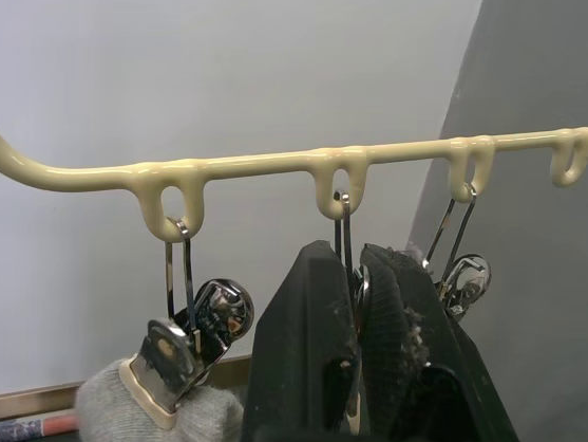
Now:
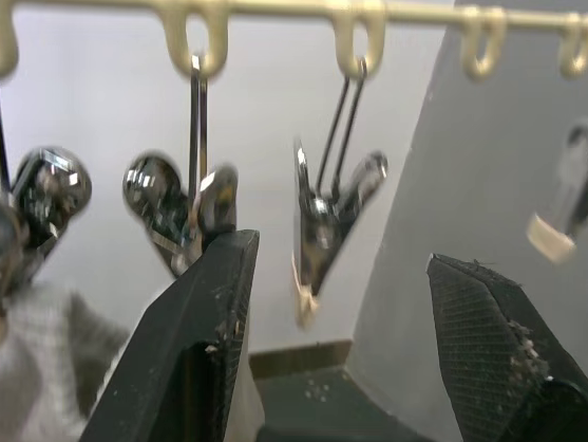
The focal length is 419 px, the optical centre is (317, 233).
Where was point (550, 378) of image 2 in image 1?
on the gripper
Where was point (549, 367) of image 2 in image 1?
on the gripper
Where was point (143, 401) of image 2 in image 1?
on the gripper
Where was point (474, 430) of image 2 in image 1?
on the gripper
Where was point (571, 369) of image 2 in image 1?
on the gripper
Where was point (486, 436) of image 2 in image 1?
on the gripper
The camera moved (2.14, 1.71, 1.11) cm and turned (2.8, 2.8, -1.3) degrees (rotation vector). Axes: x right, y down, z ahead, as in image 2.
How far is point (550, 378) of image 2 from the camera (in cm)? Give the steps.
Same point in image 1: it moves with the camera, so can't triangulate
Depth ≈ 6.3 cm
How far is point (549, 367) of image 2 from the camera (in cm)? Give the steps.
Same point in image 1: it moves with the camera, so can't triangulate
Depth ≈ 6.5 cm
